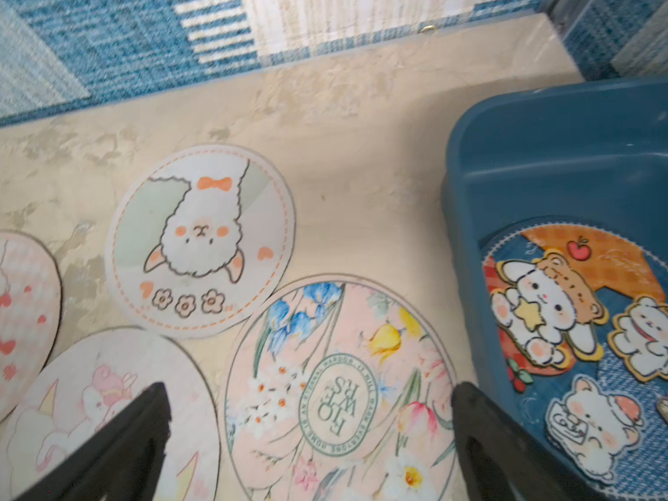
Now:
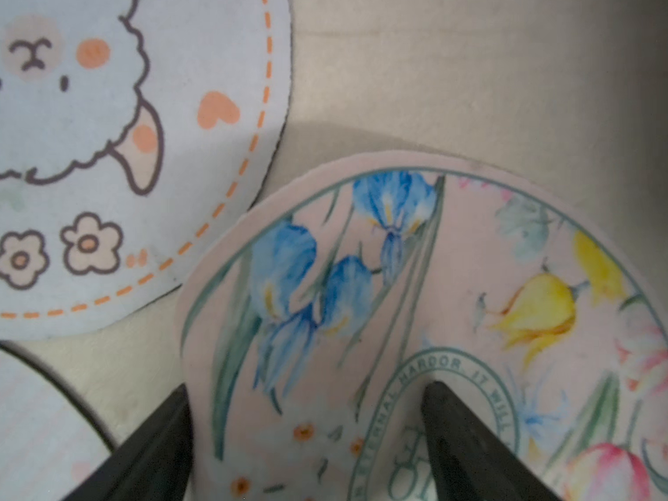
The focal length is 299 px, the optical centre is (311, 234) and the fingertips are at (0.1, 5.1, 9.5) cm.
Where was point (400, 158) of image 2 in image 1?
[328, 275]
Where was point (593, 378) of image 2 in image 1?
[409, 371]
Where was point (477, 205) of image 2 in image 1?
[358, 295]
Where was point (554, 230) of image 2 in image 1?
[391, 306]
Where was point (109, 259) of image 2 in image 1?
[218, 307]
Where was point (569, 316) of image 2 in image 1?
[398, 343]
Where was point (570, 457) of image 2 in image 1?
[400, 408]
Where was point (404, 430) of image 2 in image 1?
[326, 388]
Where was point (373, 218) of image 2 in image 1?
[311, 299]
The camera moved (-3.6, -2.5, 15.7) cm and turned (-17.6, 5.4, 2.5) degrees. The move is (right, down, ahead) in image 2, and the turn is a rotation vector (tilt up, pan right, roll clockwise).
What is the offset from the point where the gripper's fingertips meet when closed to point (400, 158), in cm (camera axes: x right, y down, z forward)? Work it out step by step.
Match in image 1: (328, 275)
Lens distortion: small
Without the rotation = (328, 275) rotated by (17.6, -5.4, -2.5) degrees = (299, 182)
Disparity in x = 299 - 400 = -101 px
Pixels from centre = 299 - 311 = -12 px
Depth = (focal length * move right - pixels from centre * move ahead) / disparity = (299 * (-3.6) - (-12) * 15.7) / (-101) = (-1076.4 - (-188.4)) / (-101) = -888 / (-101) = 8.8 cm
Right of the camera = (x - centre x) * depth / focal length = (400 - 311) * 8.8 / 299 = 2.6 cm
Down from the camera = (y - centre y) * depth / focal length = (158 - 234) * 8.8 / 299 = -2.2 cm
Offset = (right, down, depth) - fingertips = (2.6, -2.2, 8.8) - (0.1, 5.1, 9.5) = (2.5, -7.3, -0.7) cm
If I closed now, would that point be between the fingertips? no
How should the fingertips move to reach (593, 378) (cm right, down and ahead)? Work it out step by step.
Match in image 1: (409, 371)
Lens distortion: small
Without the rotation = (409, 371) rotated by (17.6, -5.4, -2.5) degrees = (375, 266)
Disparity in x = 375 - 593 = -218 px
Pixels from centre = 375 - 311 = 64 px
Depth = (focal length * move right - pixels from centre * move ahead) / disparity = (299 * (-3.6) - 64 * 15.7) / (-218) = (-1076.4 - 1004.8) / (-218) = -2081.2 / (-218) = 9.5 cm
Right of the camera: about 9.0 cm
Down from the camera: about 4.3 cm
Offset = (right, down, depth) - fingertips = (9.0, 4.3, 9.5) - (0.1, 5.1, 9.5) = (8.9, -0.8, 0.0) cm
If I closed now, would that point be between the fingertips? no
